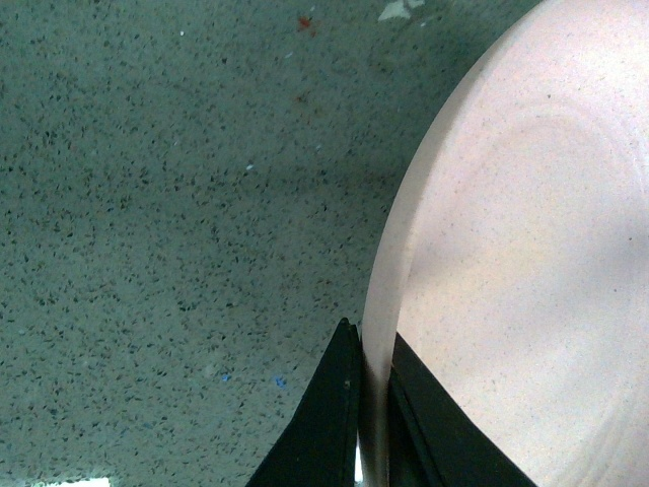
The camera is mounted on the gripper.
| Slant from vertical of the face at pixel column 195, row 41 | 90° |
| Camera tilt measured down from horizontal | 78° |
